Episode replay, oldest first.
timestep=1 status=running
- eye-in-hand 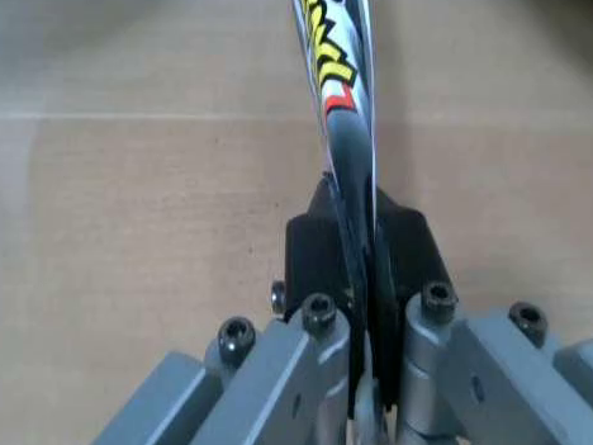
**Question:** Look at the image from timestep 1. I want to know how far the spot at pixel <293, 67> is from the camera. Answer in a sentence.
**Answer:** The depth is 0.255 m.

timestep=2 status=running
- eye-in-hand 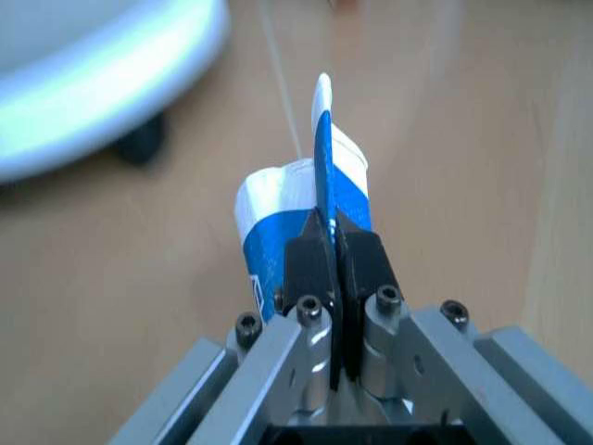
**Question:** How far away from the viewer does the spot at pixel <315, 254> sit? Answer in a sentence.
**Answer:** It's roughly 0.107 m from the lens.

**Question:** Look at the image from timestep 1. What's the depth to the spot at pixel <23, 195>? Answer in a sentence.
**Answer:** The camera is 0.244 m from the spot at pixel <23, 195>.

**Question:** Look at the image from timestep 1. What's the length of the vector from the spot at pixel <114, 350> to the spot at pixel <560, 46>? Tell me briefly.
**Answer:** Looks like 0.276 m.

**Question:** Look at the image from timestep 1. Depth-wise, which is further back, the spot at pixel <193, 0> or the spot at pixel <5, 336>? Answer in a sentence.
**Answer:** The spot at pixel <193, 0> is the farther one.

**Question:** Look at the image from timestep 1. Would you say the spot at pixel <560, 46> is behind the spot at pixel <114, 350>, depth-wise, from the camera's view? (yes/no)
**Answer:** Yes.

